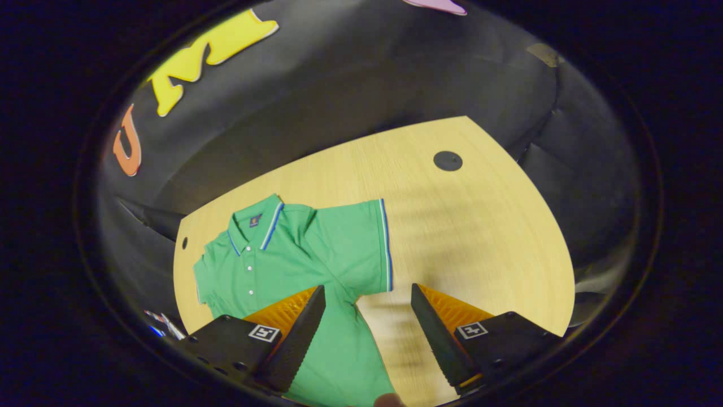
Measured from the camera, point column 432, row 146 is 32.5 centimeters away.
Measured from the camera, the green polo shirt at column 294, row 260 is 27.2 centimeters away.
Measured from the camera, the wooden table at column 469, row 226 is 22.6 centimeters away.
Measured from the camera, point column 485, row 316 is 7.0 centimeters away.
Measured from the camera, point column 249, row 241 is 31.8 centimeters away.
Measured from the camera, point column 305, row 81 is 23.5 centimeters away.
